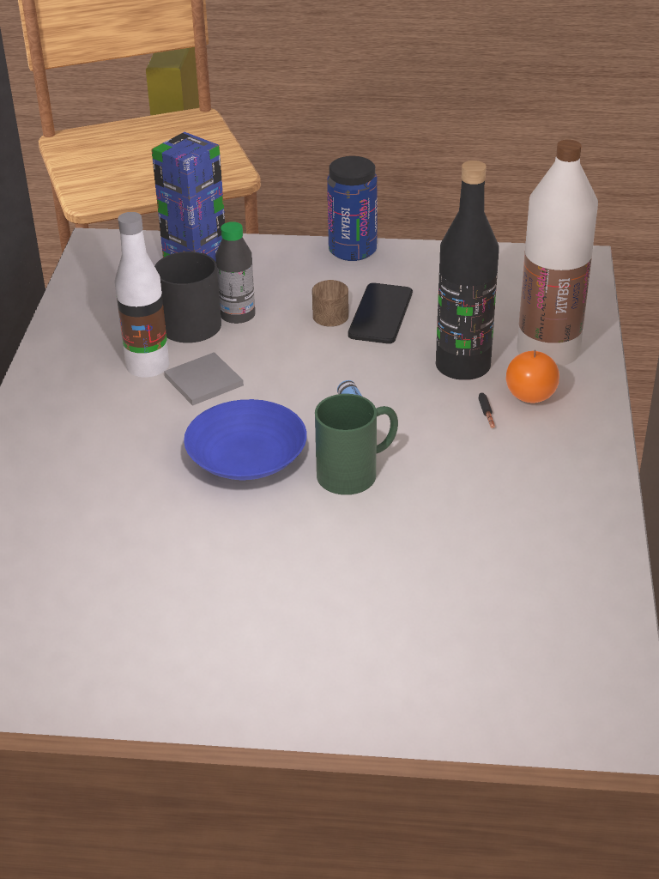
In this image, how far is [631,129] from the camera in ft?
13.821

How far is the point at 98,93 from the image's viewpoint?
4.472 metres

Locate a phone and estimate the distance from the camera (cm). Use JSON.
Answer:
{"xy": [380, 313], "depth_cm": 197.4}

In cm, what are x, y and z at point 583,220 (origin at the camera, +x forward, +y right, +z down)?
(174.1, 32.2, -27.8)

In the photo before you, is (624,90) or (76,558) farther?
(624,90)

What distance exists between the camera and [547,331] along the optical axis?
1.845 meters

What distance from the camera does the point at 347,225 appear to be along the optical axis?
2.058 m

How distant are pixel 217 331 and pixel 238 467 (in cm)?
30.9

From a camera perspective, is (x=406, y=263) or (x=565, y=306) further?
(x=406, y=263)

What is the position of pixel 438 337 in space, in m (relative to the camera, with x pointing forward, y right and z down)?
(1.850, 0.147, -0.137)

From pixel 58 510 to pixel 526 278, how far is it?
68.2 centimetres

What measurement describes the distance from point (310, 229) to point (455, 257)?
206.4 centimetres

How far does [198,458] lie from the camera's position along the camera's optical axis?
5.602 ft

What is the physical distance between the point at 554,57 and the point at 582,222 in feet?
10.158

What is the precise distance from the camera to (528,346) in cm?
187.6

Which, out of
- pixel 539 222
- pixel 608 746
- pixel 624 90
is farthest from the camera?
pixel 624 90

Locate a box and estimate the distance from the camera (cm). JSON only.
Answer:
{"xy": [189, 195], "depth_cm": 196.1}

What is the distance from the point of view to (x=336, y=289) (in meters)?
1.953

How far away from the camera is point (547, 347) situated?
1860 millimetres
